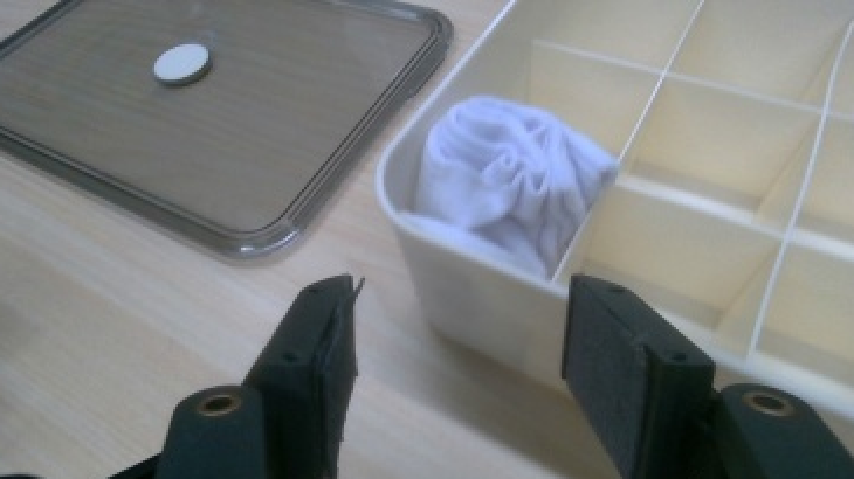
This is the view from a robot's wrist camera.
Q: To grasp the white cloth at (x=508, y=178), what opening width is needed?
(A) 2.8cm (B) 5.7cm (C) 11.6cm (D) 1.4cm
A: B
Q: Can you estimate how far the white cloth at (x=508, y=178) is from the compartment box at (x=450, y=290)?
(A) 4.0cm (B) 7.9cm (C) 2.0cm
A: A
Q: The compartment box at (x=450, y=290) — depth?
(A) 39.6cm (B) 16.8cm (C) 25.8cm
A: B
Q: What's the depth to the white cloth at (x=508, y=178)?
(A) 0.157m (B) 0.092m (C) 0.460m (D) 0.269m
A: A
